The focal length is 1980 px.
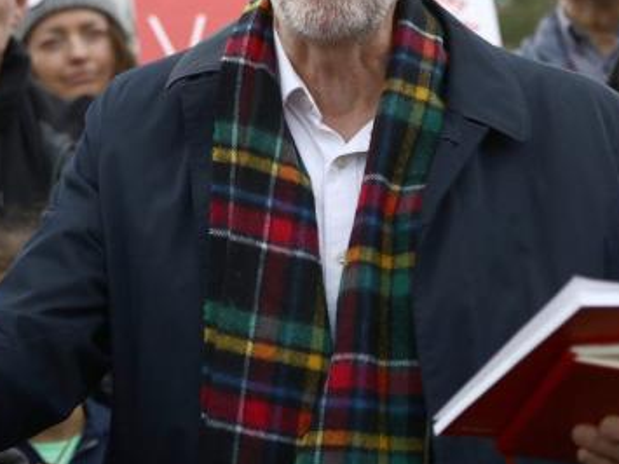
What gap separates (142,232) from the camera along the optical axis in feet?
10.3

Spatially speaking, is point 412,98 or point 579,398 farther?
point 412,98

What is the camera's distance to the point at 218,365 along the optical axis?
3.08m

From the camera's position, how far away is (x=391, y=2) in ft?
10.8

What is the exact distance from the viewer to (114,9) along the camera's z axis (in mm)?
7032

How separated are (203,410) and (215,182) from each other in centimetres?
36

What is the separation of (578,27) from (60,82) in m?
1.93

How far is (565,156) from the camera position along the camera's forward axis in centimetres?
318

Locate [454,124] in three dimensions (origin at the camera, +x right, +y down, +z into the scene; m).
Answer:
(0.23, -0.17, 3.17)

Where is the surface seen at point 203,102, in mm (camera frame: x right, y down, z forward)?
(-174, -213, 3245)

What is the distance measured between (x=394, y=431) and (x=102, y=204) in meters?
0.59

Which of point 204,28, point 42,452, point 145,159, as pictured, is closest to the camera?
point 145,159

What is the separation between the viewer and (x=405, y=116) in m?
3.19

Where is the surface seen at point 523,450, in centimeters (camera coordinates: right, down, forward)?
(30, 31, 282)

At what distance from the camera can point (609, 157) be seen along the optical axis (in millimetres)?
3202

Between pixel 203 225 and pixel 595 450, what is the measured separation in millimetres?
733

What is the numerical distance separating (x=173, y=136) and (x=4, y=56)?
266 cm

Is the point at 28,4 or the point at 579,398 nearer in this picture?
the point at 579,398

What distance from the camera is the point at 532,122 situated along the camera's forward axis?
3213 mm

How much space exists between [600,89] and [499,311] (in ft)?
1.55

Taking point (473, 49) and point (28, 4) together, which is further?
point (28, 4)

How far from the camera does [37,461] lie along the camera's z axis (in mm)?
4614

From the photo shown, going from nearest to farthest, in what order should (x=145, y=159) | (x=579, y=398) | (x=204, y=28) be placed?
1. (x=579, y=398)
2. (x=145, y=159)
3. (x=204, y=28)
